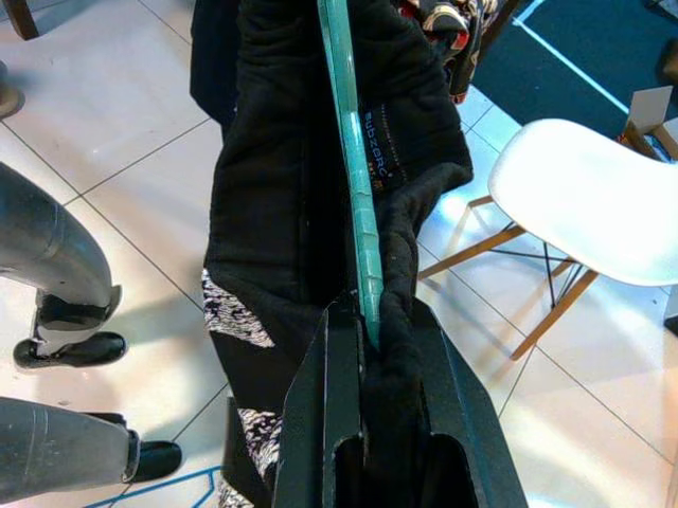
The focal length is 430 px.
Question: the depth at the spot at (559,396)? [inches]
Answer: 44.6 inches

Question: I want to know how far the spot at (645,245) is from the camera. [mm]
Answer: 865 millimetres

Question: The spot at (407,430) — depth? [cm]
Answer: 6.9 centimetres

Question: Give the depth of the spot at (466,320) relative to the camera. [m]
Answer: 1.149 metres

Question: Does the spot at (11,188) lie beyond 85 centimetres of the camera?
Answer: nope

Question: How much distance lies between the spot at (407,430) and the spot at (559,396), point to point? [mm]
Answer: 1261 millimetres

